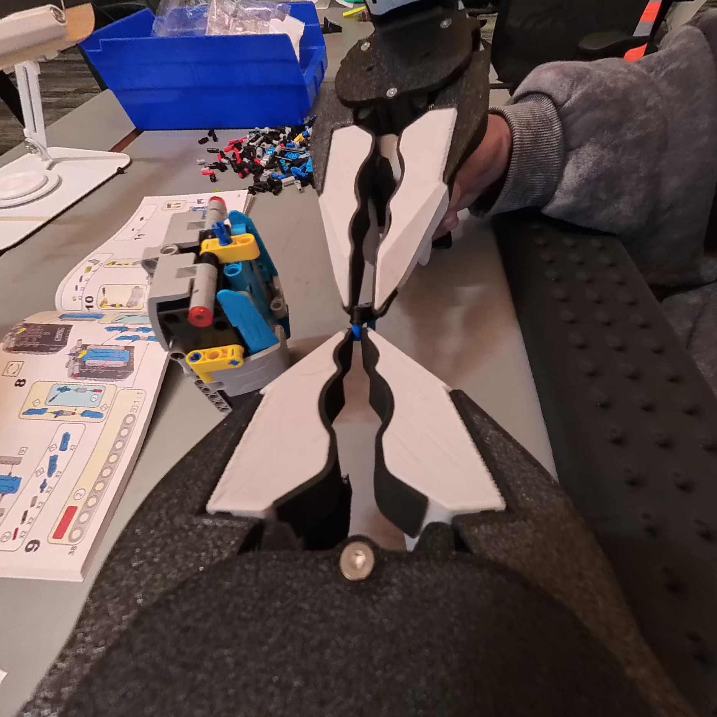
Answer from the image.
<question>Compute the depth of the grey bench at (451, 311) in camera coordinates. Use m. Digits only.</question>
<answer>0.252</answer>
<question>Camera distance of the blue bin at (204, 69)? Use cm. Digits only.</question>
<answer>41.6</answer>
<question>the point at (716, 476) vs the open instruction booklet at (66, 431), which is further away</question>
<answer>open instruction booklet at (66, 431)</answer>
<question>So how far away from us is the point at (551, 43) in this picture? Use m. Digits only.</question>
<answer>0.998</answer>
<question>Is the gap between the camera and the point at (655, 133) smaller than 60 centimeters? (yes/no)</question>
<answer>yes</answer>
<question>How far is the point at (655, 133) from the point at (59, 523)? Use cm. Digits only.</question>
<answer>47.2</answer>
